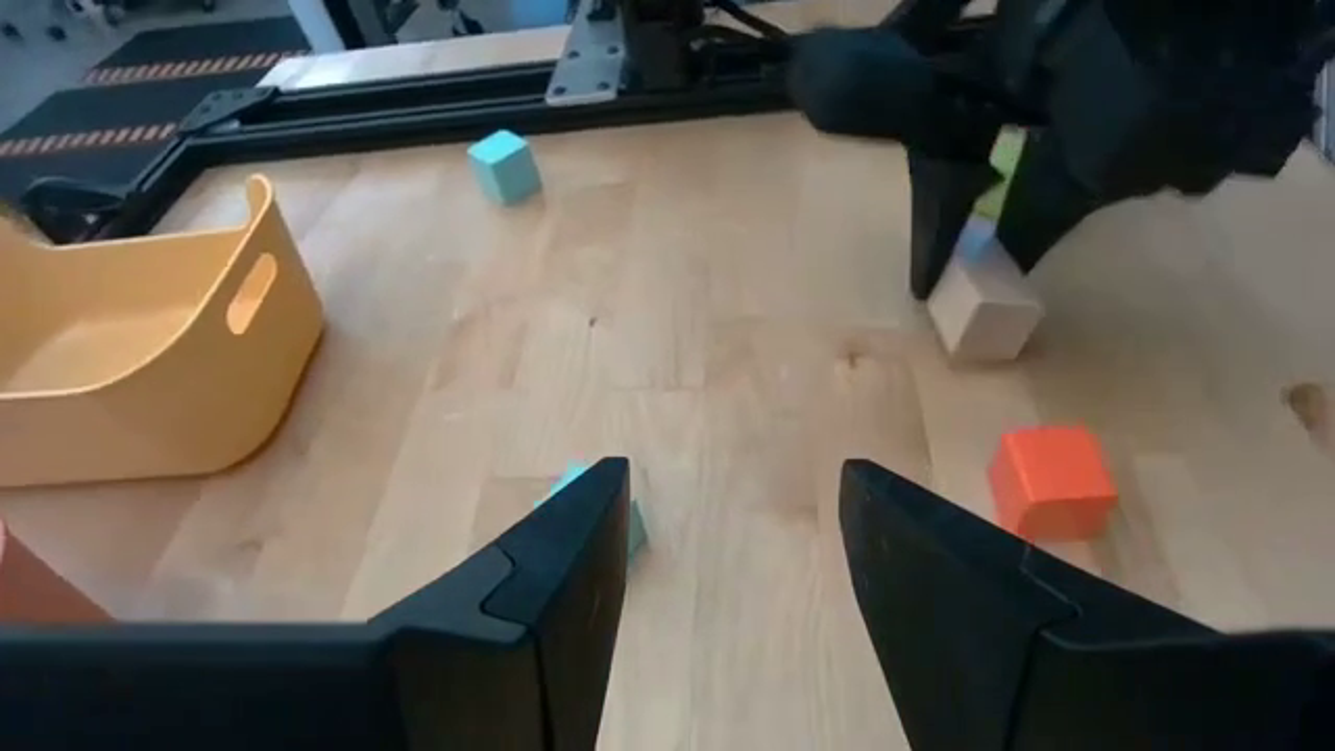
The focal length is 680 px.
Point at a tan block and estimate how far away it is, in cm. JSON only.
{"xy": [985, 305], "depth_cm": 27.4}
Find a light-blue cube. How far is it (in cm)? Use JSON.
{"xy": [497, 155], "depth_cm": 40.9}
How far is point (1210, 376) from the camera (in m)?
0.28
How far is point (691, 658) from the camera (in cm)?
23.4
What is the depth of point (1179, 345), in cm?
29.1
